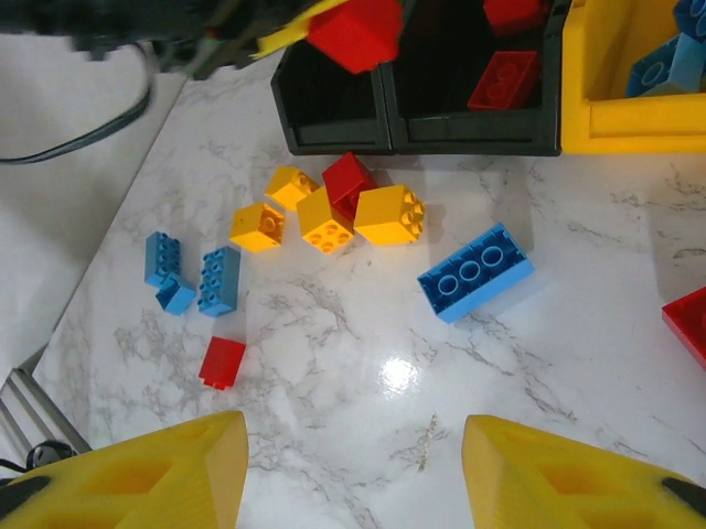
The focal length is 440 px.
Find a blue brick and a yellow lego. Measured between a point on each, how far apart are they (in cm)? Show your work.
Blue brick: pixel (489, 265), depth ≈ 26.2 cm
Yellow lego: pixel (391, 212), depth ≈ 30.8 cm
Offset across the image ≈ 6.7 cm
Depth offset = 30.8 - 26.2 = 4.6 cm
Straight-line distance = √(offset across the image² + depth offset²) = √(6.7² + 4.6²) = 8.1 cm
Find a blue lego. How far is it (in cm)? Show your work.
Position in the image: (218, 274)
Edges: (216, 317), (222, 247)
Size in pixels = √((222 - 216)² + (317 - 247)²) = 70 px
Actual size ≈ 6.7 cm
Distance from the camera = focal length × actual size / size in pixels = 440 × 6.7 / 70 = 42.1 cm
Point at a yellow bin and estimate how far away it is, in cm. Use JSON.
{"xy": [609, 33], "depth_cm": 25.3}
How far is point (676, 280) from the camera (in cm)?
22.4
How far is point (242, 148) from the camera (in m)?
0.520
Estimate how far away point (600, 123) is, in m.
0.236
